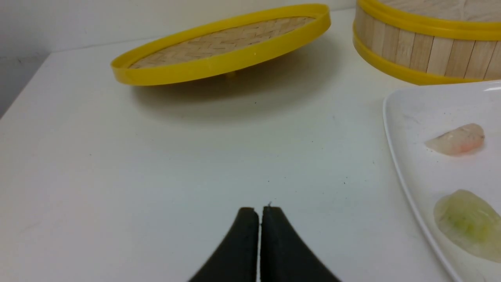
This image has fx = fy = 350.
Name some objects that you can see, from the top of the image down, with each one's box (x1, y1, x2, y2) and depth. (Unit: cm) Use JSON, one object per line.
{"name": "yellow wooden round basket", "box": [353, 0, 501, 85], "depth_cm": 36.7}
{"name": "yellow round tray", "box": [111, 4, 331, 86], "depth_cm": 49.9}
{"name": "white tray", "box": [383, 81, 501, 282], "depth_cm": 34.3}

